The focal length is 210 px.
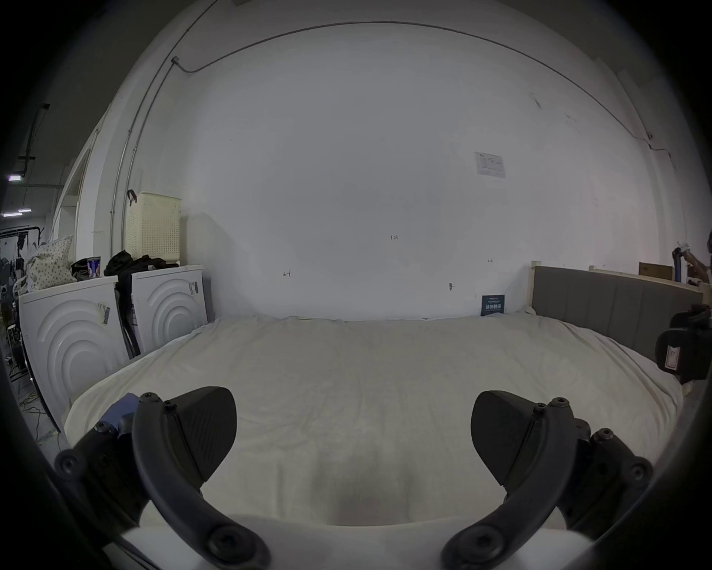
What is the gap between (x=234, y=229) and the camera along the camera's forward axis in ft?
4.015

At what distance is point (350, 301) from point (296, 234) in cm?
51.0

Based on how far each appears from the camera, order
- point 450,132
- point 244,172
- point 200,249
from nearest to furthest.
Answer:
point 450,132
point 244,172
point 200,249

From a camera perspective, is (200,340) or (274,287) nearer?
(200,340)

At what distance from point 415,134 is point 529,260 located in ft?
3.630

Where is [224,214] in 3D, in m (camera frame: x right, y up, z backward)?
(-0.900, 0.490, -1.215)

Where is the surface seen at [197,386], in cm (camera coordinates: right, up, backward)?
(-45.3, -28.5, -44.5)

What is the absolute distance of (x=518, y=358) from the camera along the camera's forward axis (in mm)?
564

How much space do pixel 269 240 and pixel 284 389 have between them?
968mm

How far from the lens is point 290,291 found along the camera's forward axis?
4.080 ft

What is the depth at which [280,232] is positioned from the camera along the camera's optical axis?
1.202m

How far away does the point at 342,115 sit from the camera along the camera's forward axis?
1.065 meters

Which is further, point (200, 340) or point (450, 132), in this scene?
point (450, 132)

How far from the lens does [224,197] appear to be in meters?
1.198

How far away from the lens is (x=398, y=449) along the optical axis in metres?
0.310

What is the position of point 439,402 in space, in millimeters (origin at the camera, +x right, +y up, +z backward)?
(201, -280, -436)

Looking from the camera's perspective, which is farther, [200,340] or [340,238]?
[340,238]

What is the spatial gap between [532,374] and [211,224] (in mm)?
1875

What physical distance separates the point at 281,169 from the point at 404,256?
93.4 cm

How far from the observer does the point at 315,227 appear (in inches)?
46.57

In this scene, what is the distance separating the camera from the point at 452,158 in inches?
41.81

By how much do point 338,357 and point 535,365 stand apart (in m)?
0.677

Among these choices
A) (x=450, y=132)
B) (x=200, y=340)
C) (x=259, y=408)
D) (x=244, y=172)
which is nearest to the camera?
(x=259, y=408)
